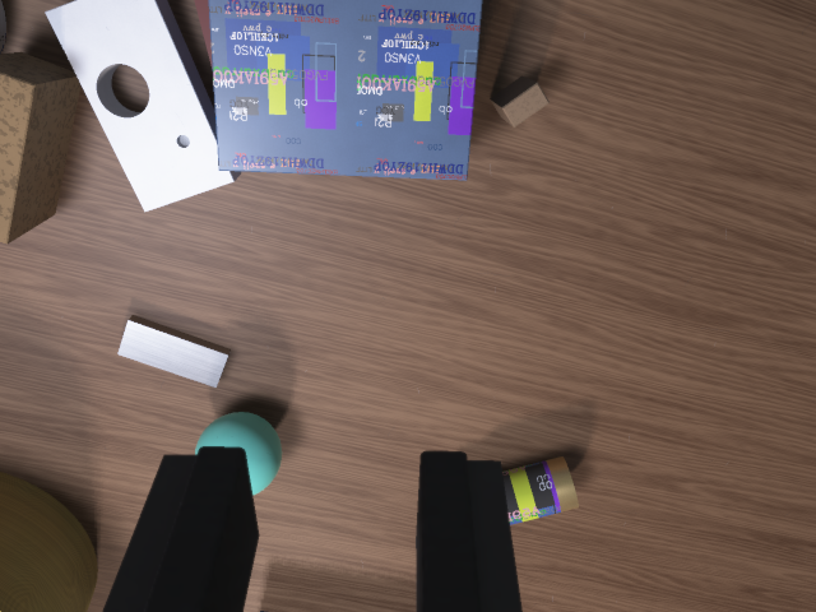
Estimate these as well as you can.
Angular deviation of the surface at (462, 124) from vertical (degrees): 90°
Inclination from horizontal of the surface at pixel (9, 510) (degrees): 86°
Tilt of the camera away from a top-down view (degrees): 23°
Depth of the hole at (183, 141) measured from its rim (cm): 0.7 centimeters
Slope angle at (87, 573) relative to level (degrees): 85°
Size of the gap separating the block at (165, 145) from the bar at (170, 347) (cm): 9.3 centimeters
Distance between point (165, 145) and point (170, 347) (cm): 15.8 centimeters
